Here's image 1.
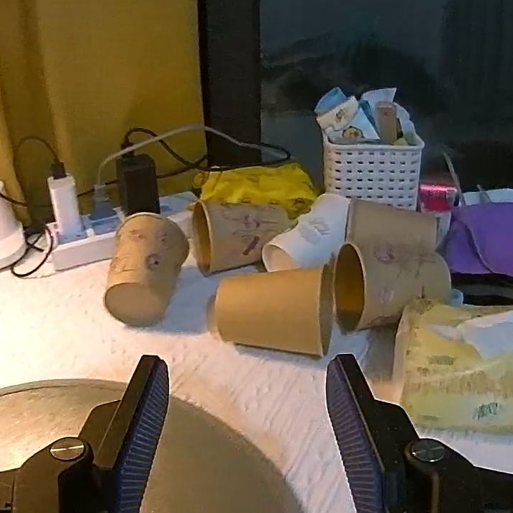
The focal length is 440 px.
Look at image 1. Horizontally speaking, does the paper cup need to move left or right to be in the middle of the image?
right
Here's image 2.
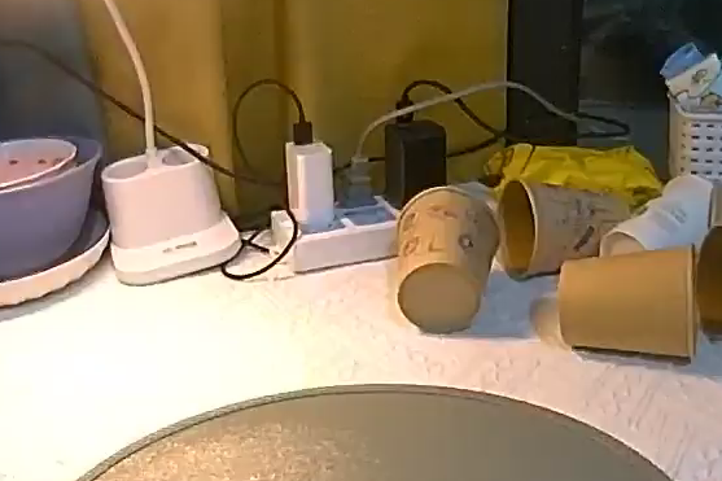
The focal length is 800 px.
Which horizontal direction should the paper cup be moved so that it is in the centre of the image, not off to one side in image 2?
left
